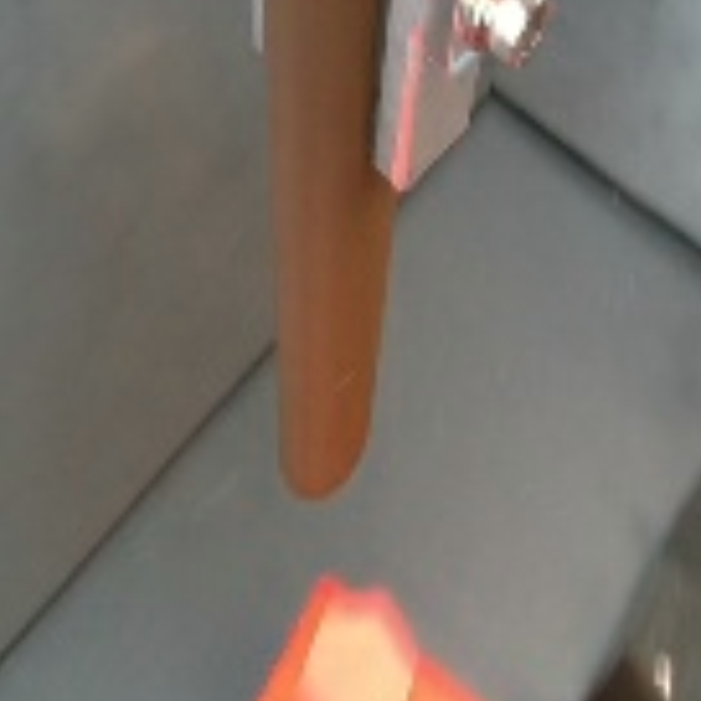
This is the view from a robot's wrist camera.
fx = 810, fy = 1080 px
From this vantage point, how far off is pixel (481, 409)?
Roughly 45.4 cm

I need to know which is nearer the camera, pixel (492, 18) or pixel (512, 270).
Pixel (492, 18)

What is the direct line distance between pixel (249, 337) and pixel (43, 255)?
Roughly 11.8 cm

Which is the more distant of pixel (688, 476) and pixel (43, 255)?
Pixel (688, 476)

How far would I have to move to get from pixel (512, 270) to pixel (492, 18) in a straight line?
Roughly 39.1 cm

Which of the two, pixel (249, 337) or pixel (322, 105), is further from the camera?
Pixel (249, 337)

